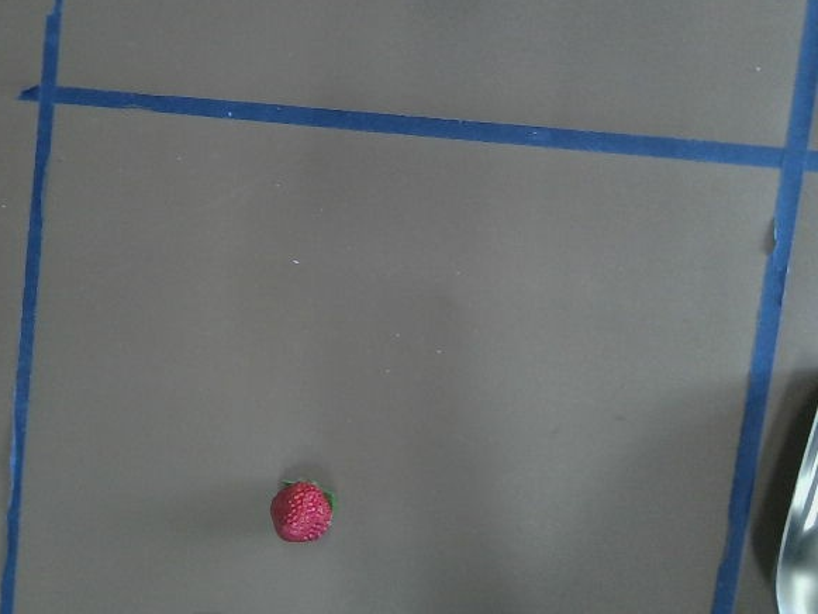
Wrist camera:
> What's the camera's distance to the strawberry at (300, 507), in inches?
It's about 13.3 in away.
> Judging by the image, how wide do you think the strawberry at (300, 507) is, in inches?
Best guess: 1.3 in.
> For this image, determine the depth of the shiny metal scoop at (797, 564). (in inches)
Somewhere near 12.0 in.
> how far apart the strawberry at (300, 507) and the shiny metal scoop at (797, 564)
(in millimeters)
Roughly 241 mm.
